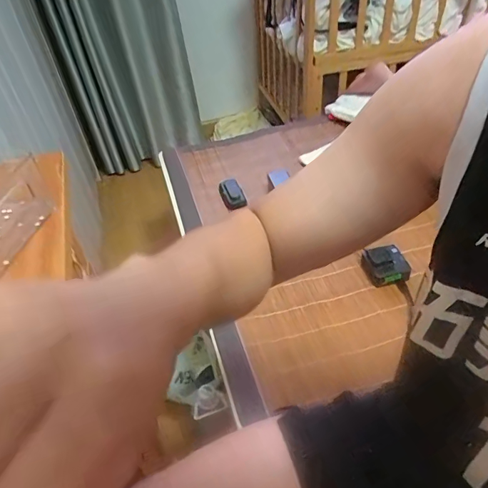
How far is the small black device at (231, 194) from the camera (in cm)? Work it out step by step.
Opposite edges: (225, 179), (238, 208)
Actual size ≈ 8.1 cm
Size in the image = √((238 − 225)² + (208 − 179)²) = 32 px
Focal length ≈ 410 px
Depth = focal length × actual size ÷ size in the image = 410 × 8.1 ÷ 32 = 103.8 cm
